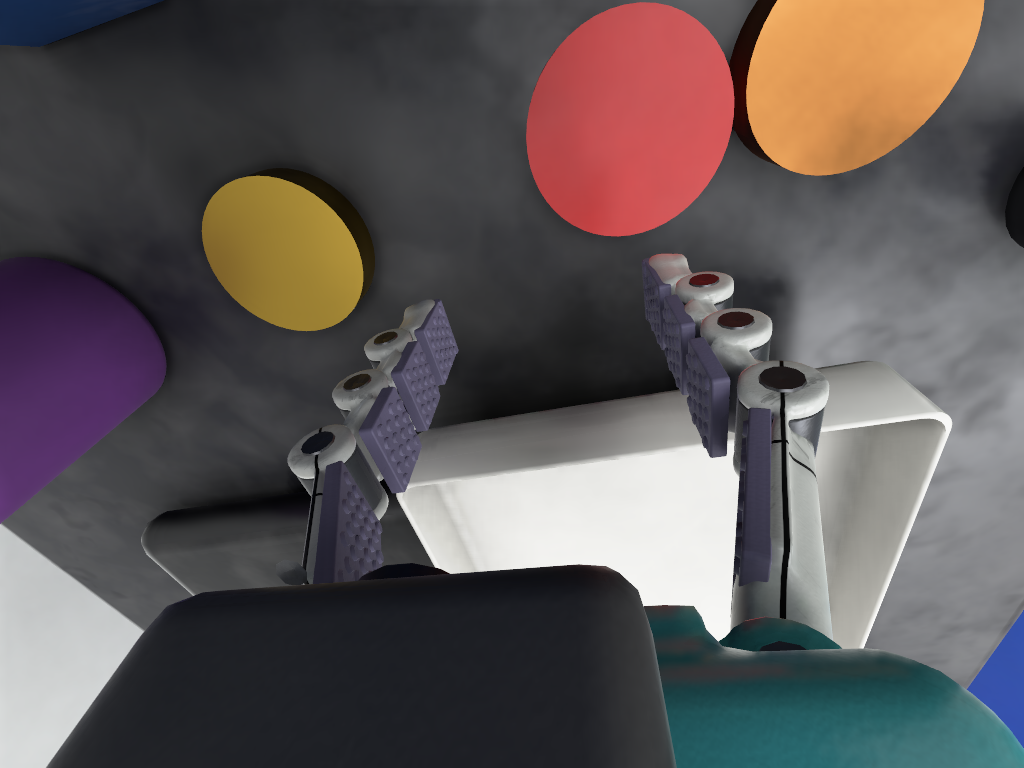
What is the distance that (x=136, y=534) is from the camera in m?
0.353

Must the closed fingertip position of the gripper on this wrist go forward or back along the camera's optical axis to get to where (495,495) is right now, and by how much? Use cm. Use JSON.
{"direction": "forward", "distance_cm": 10.4}

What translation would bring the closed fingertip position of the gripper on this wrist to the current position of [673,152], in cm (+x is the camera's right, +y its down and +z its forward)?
(4.7, -6.3, 1.0)

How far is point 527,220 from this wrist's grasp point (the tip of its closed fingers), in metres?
0.078

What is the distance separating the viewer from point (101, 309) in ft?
0.712

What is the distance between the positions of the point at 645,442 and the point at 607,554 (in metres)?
0.125

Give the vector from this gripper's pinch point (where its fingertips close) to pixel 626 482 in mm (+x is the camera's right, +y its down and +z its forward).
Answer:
(51, 71, 93)

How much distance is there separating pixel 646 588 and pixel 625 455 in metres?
0.162

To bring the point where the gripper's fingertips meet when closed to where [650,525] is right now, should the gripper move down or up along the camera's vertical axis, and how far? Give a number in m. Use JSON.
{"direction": "down", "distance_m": 0.100}

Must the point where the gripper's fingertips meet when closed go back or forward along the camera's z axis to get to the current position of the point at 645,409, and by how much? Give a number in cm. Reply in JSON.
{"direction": "forward", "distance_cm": 5.1}

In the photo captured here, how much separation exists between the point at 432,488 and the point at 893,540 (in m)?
0.220

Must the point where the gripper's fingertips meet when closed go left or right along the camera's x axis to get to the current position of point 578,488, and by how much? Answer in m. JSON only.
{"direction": "right", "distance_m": 0.026}

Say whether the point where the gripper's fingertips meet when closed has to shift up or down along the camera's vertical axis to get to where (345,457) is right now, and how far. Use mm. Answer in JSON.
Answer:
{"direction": "down", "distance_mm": 34}

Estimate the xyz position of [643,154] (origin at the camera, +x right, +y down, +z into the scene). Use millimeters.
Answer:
(46, -81, 159)

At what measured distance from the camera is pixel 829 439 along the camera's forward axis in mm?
218

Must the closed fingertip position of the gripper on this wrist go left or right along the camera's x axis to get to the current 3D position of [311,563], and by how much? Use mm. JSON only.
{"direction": "left", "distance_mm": 44}

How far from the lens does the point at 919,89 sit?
153 millimetres

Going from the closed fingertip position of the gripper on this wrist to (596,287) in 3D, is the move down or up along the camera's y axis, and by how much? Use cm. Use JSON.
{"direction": "up", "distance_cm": 2.9}

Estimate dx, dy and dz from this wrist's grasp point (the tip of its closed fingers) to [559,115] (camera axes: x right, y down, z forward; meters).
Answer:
(0.006, -0.073, 0.005)

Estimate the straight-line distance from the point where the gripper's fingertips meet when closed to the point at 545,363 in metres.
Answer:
0.098
